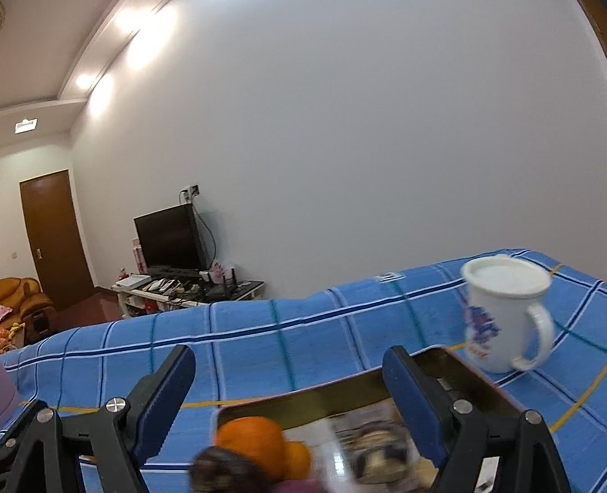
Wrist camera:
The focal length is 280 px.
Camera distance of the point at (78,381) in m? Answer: About 0.23 metres.
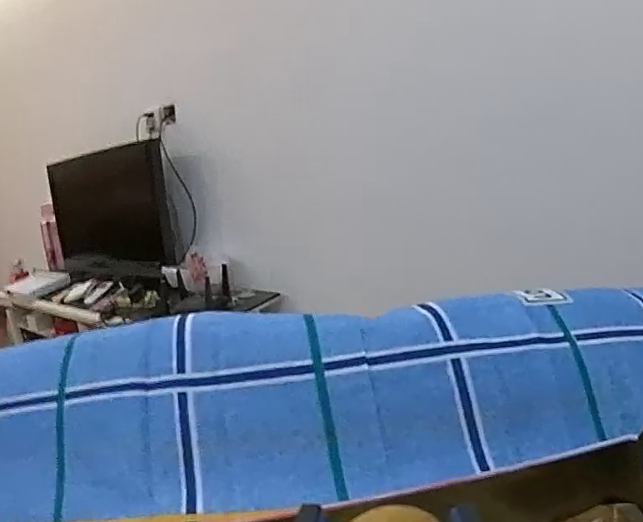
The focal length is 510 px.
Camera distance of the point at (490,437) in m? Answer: About 0.25 metres.
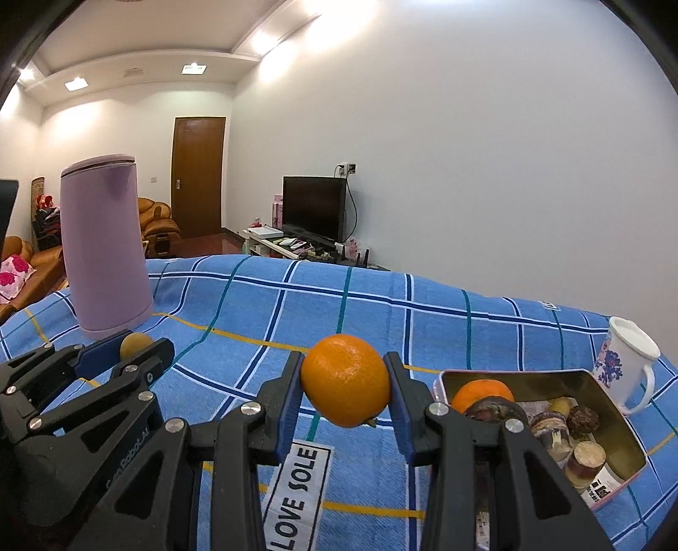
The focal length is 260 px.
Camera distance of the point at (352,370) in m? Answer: About 0.09 metres.
